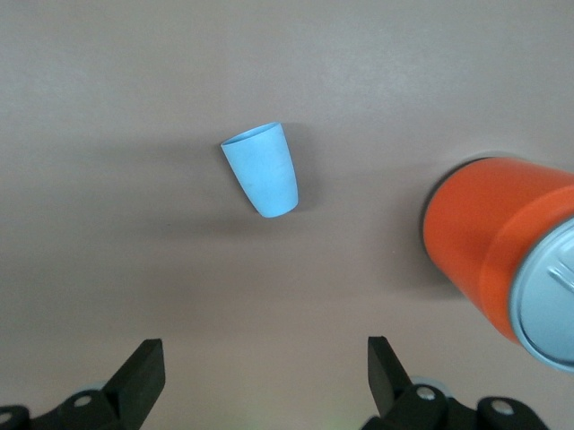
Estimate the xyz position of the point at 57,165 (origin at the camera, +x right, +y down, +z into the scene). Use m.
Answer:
(-0.321, -0.071, 0.477)

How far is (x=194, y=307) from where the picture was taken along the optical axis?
1.773ft

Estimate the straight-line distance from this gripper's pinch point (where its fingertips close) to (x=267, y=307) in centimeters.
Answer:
38.3

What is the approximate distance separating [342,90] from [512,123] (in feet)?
0.741

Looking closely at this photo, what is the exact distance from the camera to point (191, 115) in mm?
454

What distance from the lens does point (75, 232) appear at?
0.507 m

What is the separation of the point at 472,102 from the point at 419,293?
278 millimetres

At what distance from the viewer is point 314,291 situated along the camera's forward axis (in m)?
0.527

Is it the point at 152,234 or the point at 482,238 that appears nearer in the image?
the point at 482,238

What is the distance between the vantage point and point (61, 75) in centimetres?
44.2

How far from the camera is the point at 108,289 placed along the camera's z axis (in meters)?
0.535

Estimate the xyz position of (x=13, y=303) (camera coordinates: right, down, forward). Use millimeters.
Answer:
(-437, 138, 546)

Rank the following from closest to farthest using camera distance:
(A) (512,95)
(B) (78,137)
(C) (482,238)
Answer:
1. (C) (482,238)
2. (A) (512,95)
3. (B) (78,137)

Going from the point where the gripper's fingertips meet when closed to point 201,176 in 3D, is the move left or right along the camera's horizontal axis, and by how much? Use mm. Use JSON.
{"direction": "left", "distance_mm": 110}

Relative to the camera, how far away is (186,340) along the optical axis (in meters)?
0.560

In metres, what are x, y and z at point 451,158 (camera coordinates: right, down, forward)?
(0.217, -0.078, 0.461)

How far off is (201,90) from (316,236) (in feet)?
0.817

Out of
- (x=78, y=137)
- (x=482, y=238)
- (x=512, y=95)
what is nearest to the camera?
(x=482, y=238)

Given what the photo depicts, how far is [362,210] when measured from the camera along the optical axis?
487 mm

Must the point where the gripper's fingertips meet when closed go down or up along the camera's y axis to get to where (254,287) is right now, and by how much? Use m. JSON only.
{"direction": "down", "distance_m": 0.048}

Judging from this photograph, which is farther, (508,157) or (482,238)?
(508,157)

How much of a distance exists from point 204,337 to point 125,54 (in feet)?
1.390

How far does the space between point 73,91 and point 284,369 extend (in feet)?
1.681

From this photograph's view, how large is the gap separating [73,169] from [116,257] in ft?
0.454

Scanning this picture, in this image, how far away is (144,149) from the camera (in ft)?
1.537

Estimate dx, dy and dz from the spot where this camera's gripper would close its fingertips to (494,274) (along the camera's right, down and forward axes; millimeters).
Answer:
(201, -6, 155)

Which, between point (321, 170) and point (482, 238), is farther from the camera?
point (321, 170)
